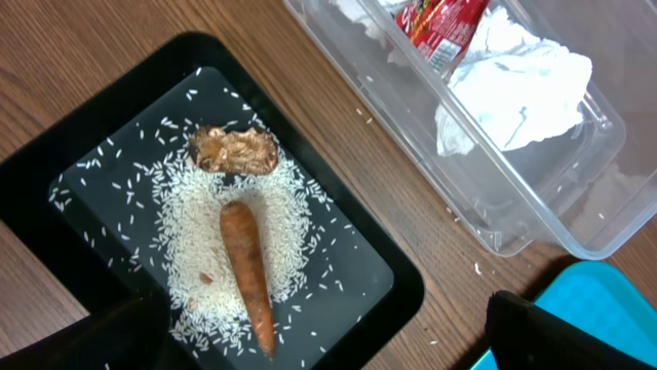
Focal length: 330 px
**Question:** If I want the fingers aimed exactly at the red snack wrapper at <438, 22>, how do I shift them without going forward in centimetres? Positive means right and down.
**Answer:** [9.2, -7.4]

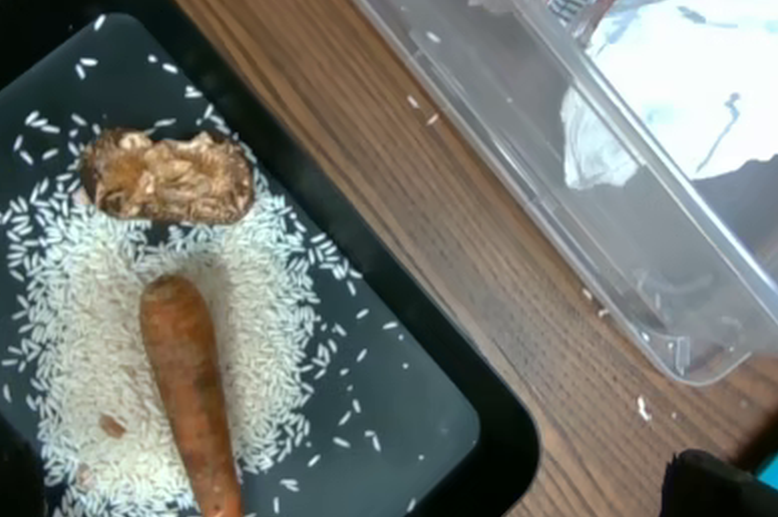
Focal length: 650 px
**Question:** If I want the fingers aimed exactly at the black tray at <29, 31>, how do I shift them without going forward in centimetres? Count right and down as positive.
**Answer:** [-12.9, -3.6]

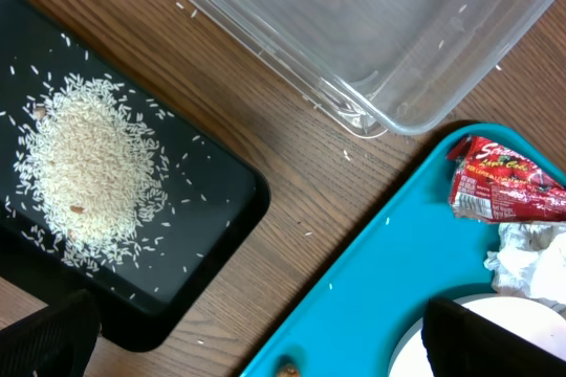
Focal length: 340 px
**Question:** If I want the fingers aimed exactly at the shallow black rectangular tray at <15, 40>, how do I shift them without going forward in centimetres? Use signs: + is right and down.
**Answer:** [-18.7, -6.2]

